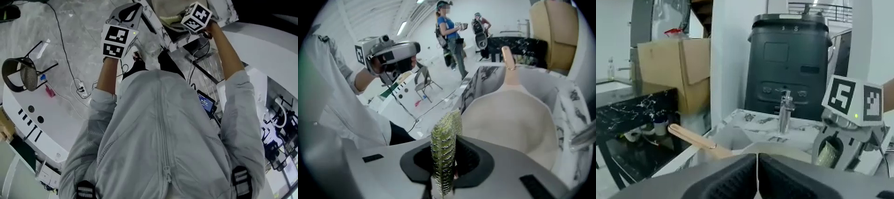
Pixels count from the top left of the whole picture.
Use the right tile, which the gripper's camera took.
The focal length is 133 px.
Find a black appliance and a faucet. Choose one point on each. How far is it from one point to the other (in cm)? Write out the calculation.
Black appliance: pixel (792, 69), depth: about 86.6 cm
Faucet: pixel (786, 109), depth: about 49.8 cm
Offset in the image plane: about 23.6 cm
Depth offset = 86.6 - 49.8 = 36.8 cm
Straight-line distance = sqrt(offset in the image plane^2 + depth offset^2) = sqrt(23.6^2 + 36.8^2) = 43.7 cm
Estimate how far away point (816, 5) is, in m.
4.981
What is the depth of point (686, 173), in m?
0.067
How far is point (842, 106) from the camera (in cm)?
19.1
